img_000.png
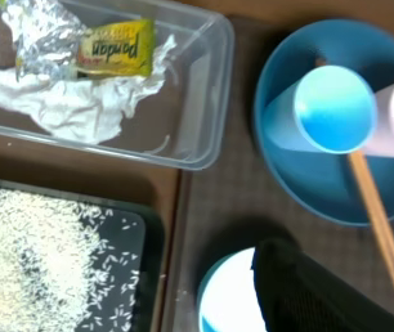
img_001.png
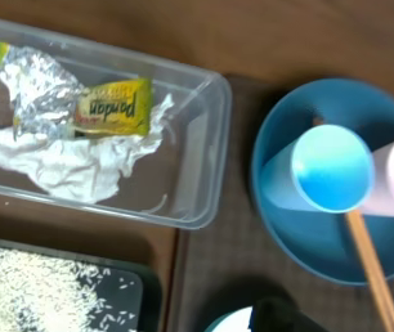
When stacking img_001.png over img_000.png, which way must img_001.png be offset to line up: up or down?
up

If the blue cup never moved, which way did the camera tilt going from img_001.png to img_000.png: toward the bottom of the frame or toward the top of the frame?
toward the bottom of the frame

